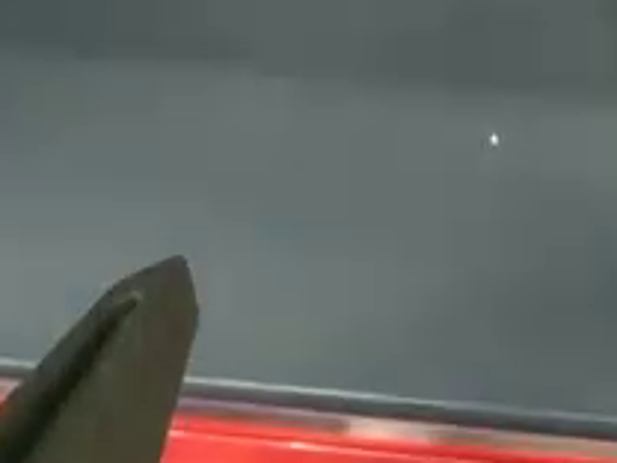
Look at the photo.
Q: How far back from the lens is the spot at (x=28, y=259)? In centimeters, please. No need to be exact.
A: 33 centimeters
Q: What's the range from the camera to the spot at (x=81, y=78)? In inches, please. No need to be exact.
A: 15 inches
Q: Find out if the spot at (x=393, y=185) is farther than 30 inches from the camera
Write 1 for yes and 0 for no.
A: 0
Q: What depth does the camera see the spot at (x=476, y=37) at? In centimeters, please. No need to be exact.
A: 38 centimeters
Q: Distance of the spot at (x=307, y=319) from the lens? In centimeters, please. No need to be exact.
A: 30 centimeters
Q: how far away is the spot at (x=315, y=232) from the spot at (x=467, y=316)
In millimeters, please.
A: 59 millimeters
